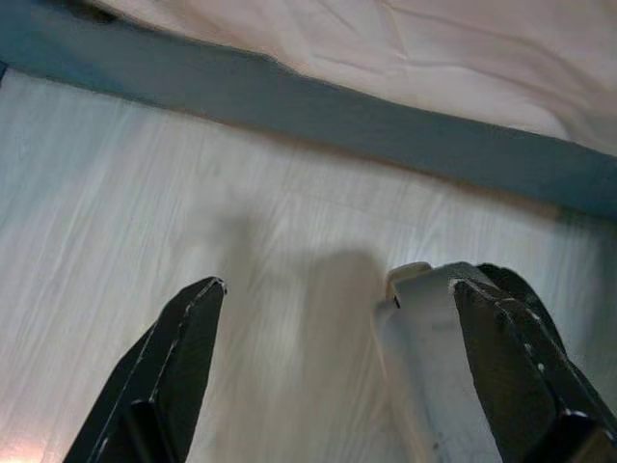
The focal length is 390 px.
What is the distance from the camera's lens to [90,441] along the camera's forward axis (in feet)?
0.21

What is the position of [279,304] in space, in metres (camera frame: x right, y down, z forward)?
(-0.039, 0.085, 0.453)

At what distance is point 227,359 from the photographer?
446 millimetres

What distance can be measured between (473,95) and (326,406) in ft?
1.11

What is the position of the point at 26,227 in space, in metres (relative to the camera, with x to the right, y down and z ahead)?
(-0.375, -0.005, 0.509)

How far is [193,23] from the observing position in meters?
0.28

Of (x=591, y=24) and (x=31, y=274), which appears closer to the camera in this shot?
(x=591, y=24)

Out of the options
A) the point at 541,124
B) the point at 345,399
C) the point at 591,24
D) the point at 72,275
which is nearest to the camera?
the point at 591,24

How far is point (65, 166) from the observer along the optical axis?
0.52 metres

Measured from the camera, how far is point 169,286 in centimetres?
47.1

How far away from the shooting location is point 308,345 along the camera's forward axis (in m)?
0.44

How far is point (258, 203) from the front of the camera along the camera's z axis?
0.48 m

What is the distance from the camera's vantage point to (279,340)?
444mm

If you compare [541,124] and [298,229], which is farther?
[298,229]

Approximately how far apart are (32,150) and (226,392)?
420 mm

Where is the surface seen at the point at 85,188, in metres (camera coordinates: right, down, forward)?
(-0.299, -0.056, 0.512)

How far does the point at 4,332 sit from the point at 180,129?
33.3 cm

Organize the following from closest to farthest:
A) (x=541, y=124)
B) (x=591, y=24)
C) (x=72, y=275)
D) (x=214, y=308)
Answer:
(x=214, y=308) → (x=591, y=24) → (x=541, y=124) → (x=72, y=275)

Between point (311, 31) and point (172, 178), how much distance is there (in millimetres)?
330

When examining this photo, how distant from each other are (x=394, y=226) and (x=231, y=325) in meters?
0.22

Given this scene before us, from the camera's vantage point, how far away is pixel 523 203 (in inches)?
17.63

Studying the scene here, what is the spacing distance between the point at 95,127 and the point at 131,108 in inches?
2.16
